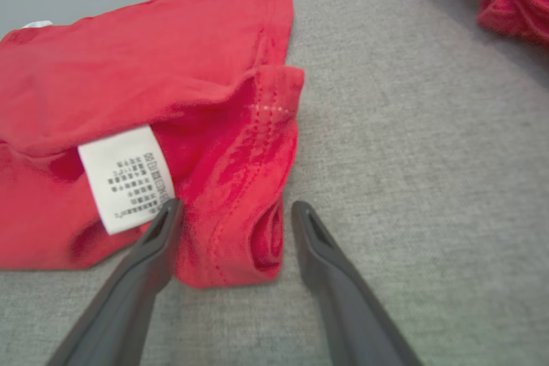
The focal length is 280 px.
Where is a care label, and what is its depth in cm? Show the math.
Position in the image: (126, 177)
Opposite edges: (115, 135), (144, 222)
Size in the image = sqrt((144 - 115)**2 + (222 - 135)**2) = 92 px
Actual size ~ 3.1 cm
Distance from the camera = focal length * actual size / size in the image = 280 * 3.1 / 92 = 9.4 cm
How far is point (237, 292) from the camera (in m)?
0.089
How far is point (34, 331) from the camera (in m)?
0.097
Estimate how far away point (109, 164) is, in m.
0.093
